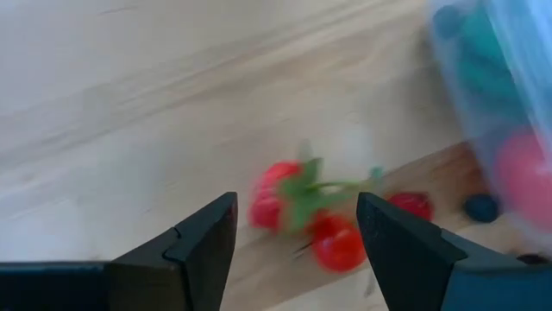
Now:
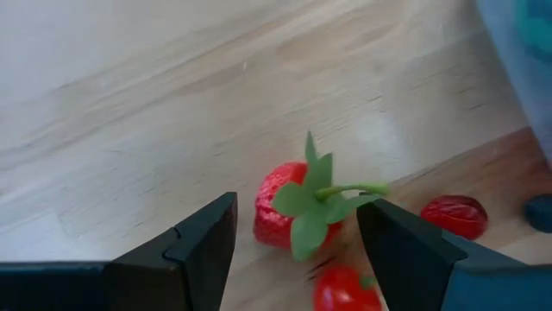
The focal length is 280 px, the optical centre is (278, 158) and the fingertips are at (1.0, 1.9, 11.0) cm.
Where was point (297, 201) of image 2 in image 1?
[288, 191]
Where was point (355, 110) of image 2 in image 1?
[336, 120]
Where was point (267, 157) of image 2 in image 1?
[263, 156]
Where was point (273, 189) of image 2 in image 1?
[269, 182]
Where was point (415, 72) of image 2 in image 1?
[383, 92]
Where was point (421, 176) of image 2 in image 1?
[385, 176]
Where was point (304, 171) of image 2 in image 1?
[296, 170]
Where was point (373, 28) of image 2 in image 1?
[351, 55]
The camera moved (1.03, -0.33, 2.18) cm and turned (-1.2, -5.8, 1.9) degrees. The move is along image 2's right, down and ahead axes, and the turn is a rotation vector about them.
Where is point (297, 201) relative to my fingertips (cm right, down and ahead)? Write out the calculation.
Same point in image 1: (288, 191)
Lens distortion: small
Without the rotation = (288, 191) rotated by (1.2, 5.8, -1.9) degrees = (318, 185)
Parallax in x = 318 - 297 = 21 px
Pixels from centre = 318 - 278 = 40 px
Depth = (focal length · move right - pixels from centre · move ahead) / parallax = (280 · 1.03 - 40 · 2.18) / 21 = (288.4 - 87.2) / 21 = 201.2 / 21 = 9.6 cm
Right of the camera = (x - centre x) · depth / focal length = (297 - 278) · 9.6 / 280 = 0.7 cm
Down from the camera = (y - centre y) · depth / focal length = (201 - 158) · 9.6 / 280 = 1.5 cm
Offset = (right, down, depth) - fingertips = (0.7, 1.5, 9.6) - (1.0, 1.9, 11.0) = (-0.3, -0.4, -1.4) cm
Between the fingers? yes
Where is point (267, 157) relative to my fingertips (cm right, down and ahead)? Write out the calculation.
Same point in image 1: (263, 156)
Lens distortion: small
Without the rotation = (263, 156) rotated by (1.2, 5.8, -1.9) degrees = (291, 150)
Parallax in x = 291 - 267 = 24 px
Pixels from centre = 291 - 278 = 13 px
Depth = (focal length · move right - pixels from centre · move ahead) / parallax = (280 · 1.03 - 13 · 2.18) / 24 = (288.4 - 28.34) / 24 = 260.06 / 24 = 10.8 cm
Right of the camera = (x - centre x) · depth / focal length = (267 - 278) · 10.8 / 280 = -0.4 cm
Down from the camera = (y - centre y) · depth / focal length = (157 - 158) · 10.8 / 280 = 0.0 cm
Offset = (right, down, depth) - fingertips = (-0.4, 0.0, 10.8) - (1.0, 1.9, 11.0) = (-1.4, -1.9, -0.2) cm
Between the fingers? no
